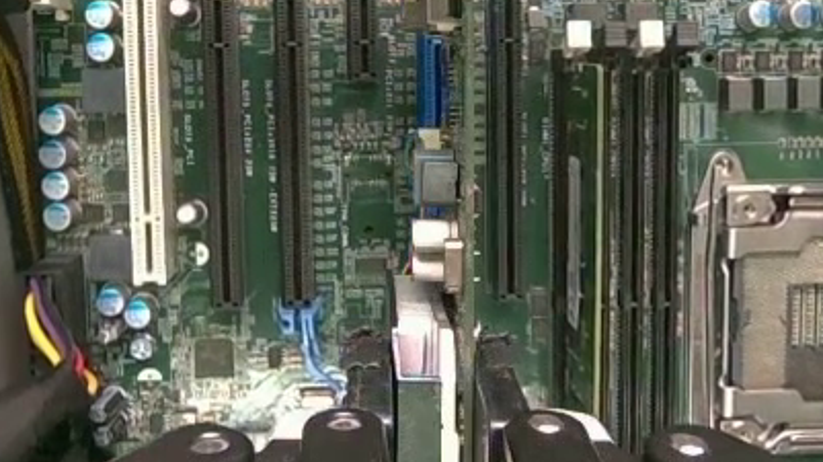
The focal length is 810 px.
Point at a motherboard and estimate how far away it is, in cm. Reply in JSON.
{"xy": [678, 132], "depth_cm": 23.9}
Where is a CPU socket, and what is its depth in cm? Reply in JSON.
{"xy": [809, 280], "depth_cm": 24.3}
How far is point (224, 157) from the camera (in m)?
0.235
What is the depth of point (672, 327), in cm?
24.2
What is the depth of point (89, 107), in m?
0.230
